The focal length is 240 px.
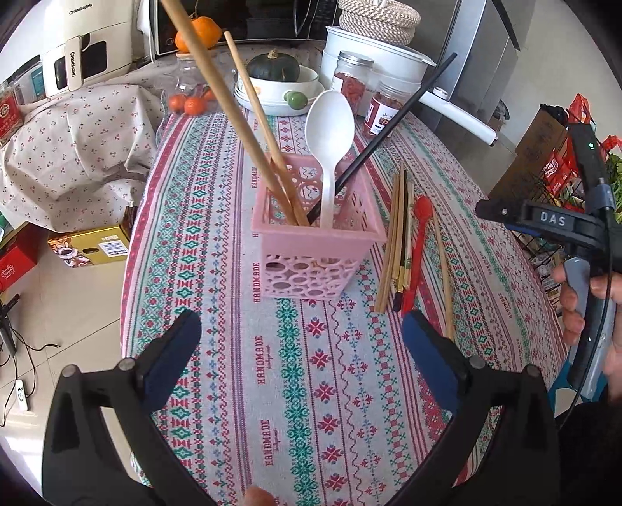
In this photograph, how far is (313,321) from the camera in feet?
0.657

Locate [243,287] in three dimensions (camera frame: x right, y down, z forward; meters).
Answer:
(-0.052, 0.038, 0.209)

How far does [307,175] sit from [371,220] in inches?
2.76

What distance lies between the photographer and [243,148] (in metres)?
0.321

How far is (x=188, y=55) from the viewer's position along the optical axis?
275mm

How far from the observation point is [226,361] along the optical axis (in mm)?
169

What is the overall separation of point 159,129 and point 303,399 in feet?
1.725

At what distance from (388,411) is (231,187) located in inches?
11.33

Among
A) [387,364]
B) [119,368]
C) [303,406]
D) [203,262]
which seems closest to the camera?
[119,368]

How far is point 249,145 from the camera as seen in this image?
0.354 ft

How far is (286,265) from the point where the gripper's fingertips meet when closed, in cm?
3.8

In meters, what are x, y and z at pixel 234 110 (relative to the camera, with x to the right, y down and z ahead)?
(-0.028, -0.057, 0.087)

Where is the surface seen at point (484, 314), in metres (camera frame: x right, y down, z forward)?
(0.225, 0.085, 0.220)

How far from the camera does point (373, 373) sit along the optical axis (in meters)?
0.177

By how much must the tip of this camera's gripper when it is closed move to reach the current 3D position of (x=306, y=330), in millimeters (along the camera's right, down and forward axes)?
(5, 38, 64)

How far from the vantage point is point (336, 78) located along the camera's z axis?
1.025ft

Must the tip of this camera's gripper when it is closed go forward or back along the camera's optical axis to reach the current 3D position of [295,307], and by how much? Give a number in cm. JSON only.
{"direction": "forward", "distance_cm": 7.5}

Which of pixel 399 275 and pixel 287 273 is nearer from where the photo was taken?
pixel 287 273

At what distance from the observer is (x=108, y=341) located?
39.6 centimetres

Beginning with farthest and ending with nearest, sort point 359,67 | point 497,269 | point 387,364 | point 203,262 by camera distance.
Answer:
point 359,67
point 497,269
point 203,262
point 387,364

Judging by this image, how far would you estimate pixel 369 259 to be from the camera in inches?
9.69

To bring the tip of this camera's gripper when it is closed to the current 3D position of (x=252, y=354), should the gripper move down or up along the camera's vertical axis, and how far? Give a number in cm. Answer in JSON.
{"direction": "down", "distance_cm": 5.3}

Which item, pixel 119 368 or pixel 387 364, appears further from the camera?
pixel 387 364

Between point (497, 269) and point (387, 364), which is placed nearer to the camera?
point (387, 364)

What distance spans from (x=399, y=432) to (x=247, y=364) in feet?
0.475

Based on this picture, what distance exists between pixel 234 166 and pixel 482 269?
1.208ft

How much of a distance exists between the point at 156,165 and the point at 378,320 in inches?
13.38
